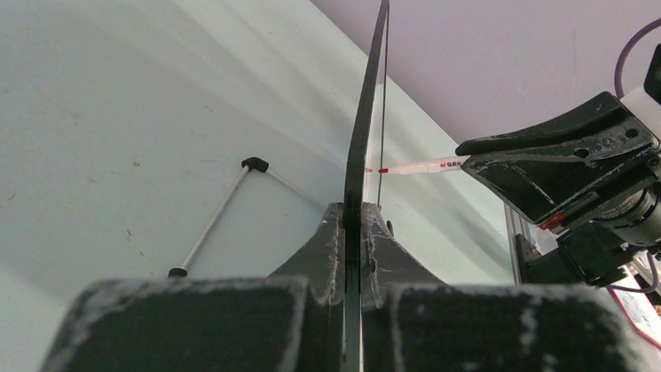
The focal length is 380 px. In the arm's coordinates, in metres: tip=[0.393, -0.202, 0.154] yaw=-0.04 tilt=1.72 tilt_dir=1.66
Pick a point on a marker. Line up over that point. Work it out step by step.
Marker: pixel (444, 164)
Spot straight below the gripper: (197, 354)
Gap right in the picture ≈ 0.091 m
Gap up in the picture ≈ 0.114 m
Picture right, in the arm's axes = (cos(yaw), sin(yaw)) = (cos(-0.04), sin(-0.04)) = (0.999, -0.040)
Picture up, in the arm's axes = (-sin(yaw), cos(yaw)) = (0.040, 0.999)
Move = gap right × picture right + gap up × picture up = 0.091 × (0.999, -0.040) + 0.114 × (0.040, 0.999) = (0.095, 0.110) m
Goal = tip + move = (0.393, -0.202) + (0.095, 0.110) = (0.488, -0.092) m
Distance to move = √(0.095² + 0.110²) = 0.145 m
Lined up before the move (within 0.02 m)? 0.145 ≥ 0.02, so no
